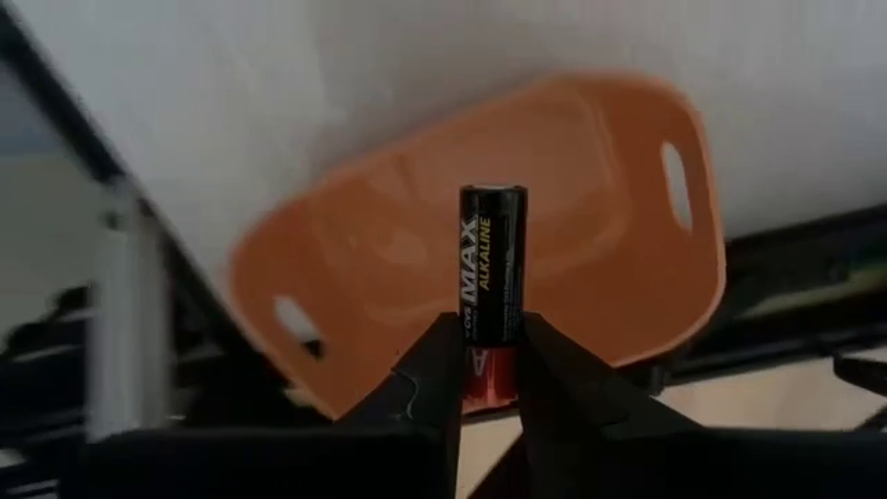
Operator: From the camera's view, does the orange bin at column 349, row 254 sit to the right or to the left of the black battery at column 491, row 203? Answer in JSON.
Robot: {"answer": "left"}
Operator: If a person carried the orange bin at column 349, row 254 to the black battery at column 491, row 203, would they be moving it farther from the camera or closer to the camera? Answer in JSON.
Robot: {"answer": "closer"}
